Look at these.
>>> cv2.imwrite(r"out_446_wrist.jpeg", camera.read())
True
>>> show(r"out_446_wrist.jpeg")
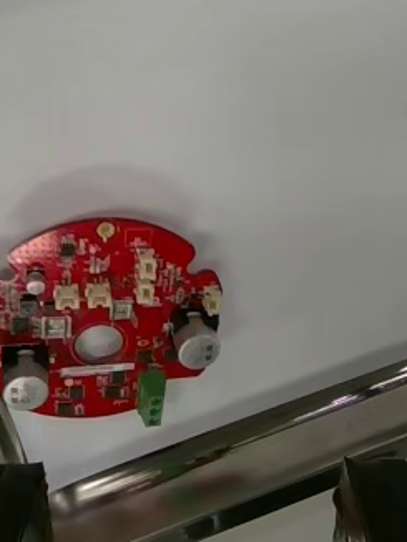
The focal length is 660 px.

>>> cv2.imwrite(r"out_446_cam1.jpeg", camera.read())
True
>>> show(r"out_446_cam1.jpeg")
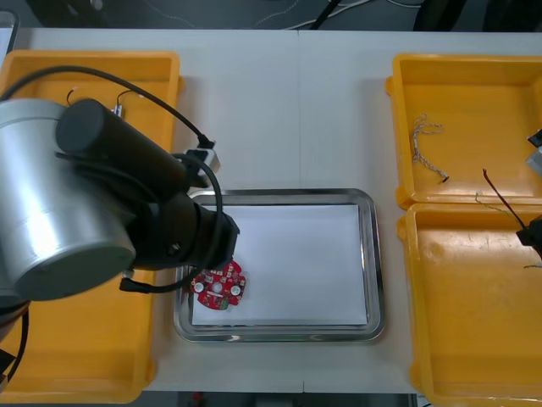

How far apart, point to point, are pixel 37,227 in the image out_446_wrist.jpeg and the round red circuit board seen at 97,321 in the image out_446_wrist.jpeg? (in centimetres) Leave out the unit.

4.0

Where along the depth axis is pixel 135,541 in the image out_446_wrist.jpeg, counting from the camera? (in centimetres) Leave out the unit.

27.0

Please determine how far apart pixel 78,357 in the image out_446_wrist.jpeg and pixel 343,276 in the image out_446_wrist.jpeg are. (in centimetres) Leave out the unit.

11.3

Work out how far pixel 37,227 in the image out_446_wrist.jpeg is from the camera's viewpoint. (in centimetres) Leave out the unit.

23.4

